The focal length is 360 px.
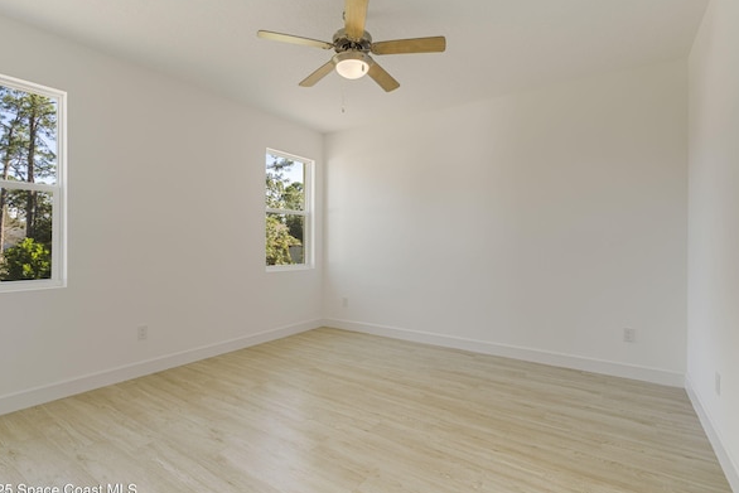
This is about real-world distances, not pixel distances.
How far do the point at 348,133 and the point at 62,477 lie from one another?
4318 mm

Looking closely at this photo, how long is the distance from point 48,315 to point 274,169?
267cm

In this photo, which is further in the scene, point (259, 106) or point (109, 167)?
point (259, 106)

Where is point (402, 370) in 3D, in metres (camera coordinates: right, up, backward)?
(0.31, -1.16, -3.37)

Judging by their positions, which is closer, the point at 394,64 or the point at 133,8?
the point at 133,8

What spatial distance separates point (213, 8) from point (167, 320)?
2.64 m

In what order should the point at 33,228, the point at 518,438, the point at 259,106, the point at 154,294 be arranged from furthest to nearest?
the point at 259,106 > the point at 154,294 > the point at 33,228 > the point at 518,438

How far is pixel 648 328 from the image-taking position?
121 inches

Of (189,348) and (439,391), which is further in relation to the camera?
(189,348)

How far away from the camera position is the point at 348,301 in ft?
16.1

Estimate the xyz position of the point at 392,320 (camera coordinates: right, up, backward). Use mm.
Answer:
(294, -944, -4539)

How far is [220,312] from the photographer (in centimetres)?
381

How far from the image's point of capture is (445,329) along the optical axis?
13.6 ft

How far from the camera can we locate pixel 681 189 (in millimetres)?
2962

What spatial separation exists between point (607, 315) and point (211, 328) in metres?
3.84

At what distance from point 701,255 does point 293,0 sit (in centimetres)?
326

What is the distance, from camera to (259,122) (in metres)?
4.21

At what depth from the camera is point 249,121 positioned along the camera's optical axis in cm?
409

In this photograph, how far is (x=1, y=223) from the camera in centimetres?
255

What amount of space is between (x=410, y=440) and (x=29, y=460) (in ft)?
6.82

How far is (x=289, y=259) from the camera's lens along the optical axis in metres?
4.80

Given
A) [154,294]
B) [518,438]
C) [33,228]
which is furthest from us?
[154,294]

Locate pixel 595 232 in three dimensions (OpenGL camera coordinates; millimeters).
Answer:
(2092, 128, -3307)
